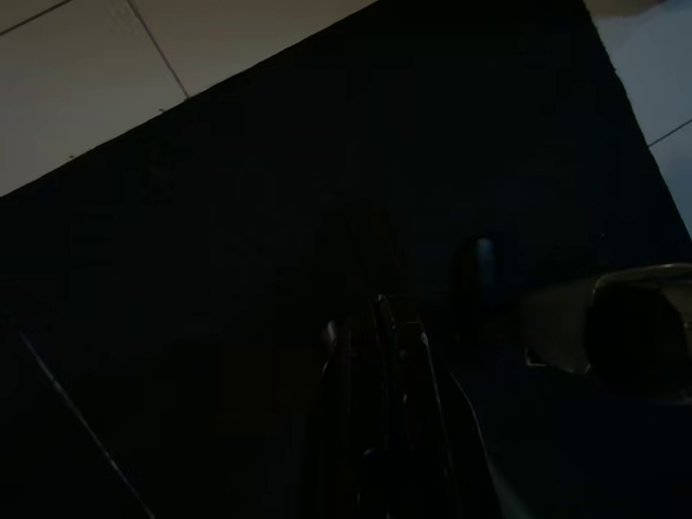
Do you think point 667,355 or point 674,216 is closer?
point 667,355

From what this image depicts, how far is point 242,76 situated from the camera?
59.9 cm

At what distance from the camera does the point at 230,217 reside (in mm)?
604

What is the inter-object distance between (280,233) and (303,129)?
0.146 m

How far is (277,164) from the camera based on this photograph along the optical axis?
60.5 centimetres

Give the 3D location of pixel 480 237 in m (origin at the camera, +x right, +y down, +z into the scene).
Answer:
(0.183, -0.040, 0.641)

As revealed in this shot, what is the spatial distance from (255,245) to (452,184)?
29.2 cm

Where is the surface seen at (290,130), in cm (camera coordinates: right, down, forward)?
(-8.7, -18.5, 60.5)

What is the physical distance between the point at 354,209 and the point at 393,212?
55 millimetres

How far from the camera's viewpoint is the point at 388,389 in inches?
3.00

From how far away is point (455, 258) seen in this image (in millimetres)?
635

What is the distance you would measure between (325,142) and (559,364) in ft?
1.320

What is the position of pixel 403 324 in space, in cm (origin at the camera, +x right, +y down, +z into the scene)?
(1.0, 1.2, 9.1)

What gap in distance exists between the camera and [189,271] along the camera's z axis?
60.5 cm

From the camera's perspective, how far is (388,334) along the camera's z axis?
88 mm

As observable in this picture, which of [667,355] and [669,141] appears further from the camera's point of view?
[669,141]

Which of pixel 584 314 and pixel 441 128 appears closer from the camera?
pixel 584 314

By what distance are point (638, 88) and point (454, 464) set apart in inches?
30.93

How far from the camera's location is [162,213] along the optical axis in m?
0.595

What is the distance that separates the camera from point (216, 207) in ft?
1.974

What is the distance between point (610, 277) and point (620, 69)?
0.497 m
